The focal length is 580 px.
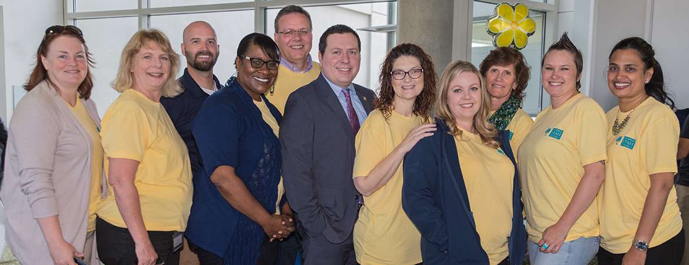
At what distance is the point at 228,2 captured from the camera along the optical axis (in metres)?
8.86

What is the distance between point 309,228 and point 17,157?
1276 mm

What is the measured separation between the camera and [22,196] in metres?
2.40

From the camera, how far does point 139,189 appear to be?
8.37 feet

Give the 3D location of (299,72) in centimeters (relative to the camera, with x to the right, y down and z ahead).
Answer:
(-29, -39, 374)

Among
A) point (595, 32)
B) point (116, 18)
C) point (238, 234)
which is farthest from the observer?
point (116, 18)

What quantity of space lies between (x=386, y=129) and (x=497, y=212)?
2.02ft

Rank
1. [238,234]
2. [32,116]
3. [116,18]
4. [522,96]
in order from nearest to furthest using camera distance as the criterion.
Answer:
[32,116]
[238,234]
[522,96]
[116,18]

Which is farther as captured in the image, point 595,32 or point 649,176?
point 595,32

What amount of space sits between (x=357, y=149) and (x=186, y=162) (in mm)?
806

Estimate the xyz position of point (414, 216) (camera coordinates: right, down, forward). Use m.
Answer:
(0.30, 0.36, 2.47)

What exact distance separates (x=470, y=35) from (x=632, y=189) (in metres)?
5.44

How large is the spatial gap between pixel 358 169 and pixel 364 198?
17cm

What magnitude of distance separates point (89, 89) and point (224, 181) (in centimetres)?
79

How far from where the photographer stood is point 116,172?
240 centimetres

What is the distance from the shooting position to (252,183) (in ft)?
9.15

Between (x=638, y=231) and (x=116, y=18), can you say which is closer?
(x=638, y=231)

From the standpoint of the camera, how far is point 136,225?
7.95ft

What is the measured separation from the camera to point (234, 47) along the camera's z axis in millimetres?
8648

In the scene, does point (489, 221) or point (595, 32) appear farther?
point (595, 32)

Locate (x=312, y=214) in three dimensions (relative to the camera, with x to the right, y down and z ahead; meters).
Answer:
(-0.15, 0.39, 2.74)

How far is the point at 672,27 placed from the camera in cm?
609

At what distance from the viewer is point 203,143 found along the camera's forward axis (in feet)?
8.70
